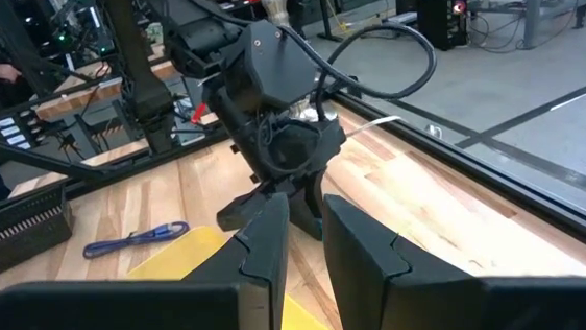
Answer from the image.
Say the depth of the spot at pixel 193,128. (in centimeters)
Roughly 71.8 centimeters
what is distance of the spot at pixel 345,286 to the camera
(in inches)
Roughly 3.2 inches
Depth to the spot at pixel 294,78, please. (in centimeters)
Roughly 29.9 centimeters
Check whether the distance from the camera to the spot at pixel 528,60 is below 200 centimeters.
No
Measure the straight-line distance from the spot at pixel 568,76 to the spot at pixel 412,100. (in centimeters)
Roughly 100.9 centimeters
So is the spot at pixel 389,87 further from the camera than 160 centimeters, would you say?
Yes
